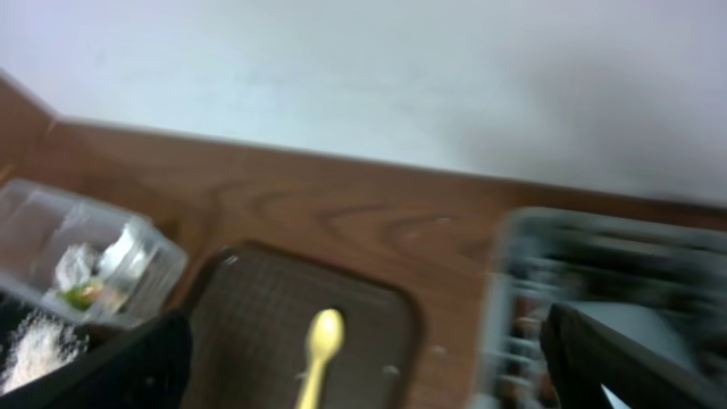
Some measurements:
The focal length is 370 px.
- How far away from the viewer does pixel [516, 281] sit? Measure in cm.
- 37.9 centimetres.
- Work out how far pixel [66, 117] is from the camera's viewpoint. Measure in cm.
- 79.5 centimetres.
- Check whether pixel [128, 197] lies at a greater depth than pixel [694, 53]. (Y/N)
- Y.
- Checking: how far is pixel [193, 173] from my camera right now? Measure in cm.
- 61.4 centimetres.
